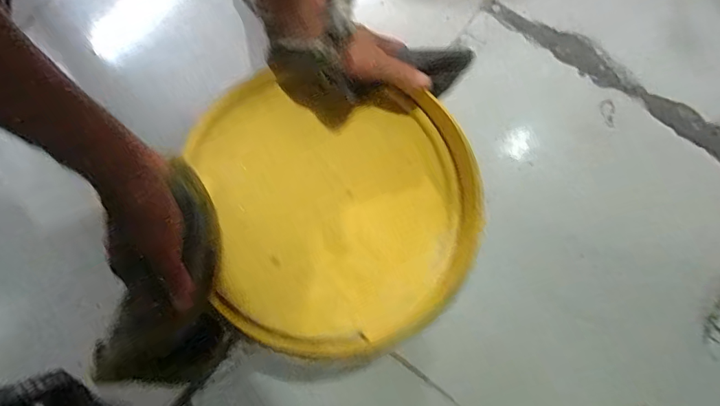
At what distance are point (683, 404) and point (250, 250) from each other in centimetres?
69.0

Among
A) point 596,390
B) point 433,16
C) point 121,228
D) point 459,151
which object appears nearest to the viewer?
point 121,228

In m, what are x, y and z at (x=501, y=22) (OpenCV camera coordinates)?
(0.251, -0.320, 0.794)

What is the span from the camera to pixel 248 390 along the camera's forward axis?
0.672m

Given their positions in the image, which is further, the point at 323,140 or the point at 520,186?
the point at 520,186

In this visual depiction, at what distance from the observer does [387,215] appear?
45.6 cm

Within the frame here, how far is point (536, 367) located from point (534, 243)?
0.663 feet

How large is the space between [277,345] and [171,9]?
659 millimetres

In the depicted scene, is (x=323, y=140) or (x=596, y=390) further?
(x=596, y=390)

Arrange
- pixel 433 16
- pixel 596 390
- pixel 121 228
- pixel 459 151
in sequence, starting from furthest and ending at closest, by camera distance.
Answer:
pixel 433 16 > pixel 596 390 > pixel 459 151 > pixel 121 228

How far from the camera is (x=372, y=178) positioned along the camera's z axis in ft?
1.507

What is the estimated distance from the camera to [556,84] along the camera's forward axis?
777 mm

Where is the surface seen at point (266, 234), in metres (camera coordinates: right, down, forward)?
(-0.090, 0.030, 0.433)

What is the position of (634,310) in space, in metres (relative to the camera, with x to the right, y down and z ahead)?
(0.444, 0.174, 0.723)

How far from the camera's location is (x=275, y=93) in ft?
1.440

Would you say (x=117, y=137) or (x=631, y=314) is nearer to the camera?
(x=117, y=137)

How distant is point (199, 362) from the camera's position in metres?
0.400

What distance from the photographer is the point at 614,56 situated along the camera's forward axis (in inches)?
31.08

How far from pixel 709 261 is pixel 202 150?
2.605 ft

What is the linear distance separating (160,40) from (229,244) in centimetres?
53.9

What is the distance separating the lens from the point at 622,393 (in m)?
0.689

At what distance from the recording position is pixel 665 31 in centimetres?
82.4

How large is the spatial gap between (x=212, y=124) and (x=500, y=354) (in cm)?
57.7
